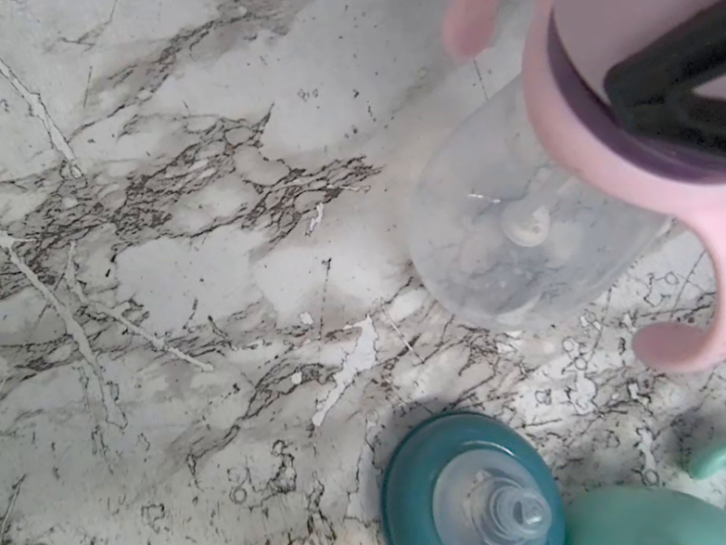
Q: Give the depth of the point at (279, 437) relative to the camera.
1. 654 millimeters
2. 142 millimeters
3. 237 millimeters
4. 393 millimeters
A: 3
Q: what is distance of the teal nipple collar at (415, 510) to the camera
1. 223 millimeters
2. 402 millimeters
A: 1
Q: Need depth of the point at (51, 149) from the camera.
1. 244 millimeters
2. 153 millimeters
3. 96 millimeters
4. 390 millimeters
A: 1
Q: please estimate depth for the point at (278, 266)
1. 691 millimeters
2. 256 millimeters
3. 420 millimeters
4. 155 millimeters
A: 2
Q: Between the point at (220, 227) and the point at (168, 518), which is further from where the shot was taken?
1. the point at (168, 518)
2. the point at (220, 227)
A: 2
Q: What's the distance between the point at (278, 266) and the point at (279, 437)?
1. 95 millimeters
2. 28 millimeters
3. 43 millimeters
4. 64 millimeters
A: 4
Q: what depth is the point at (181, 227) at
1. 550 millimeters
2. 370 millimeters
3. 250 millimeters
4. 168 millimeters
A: 3
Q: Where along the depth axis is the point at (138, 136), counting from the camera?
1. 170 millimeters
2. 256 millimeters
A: 2
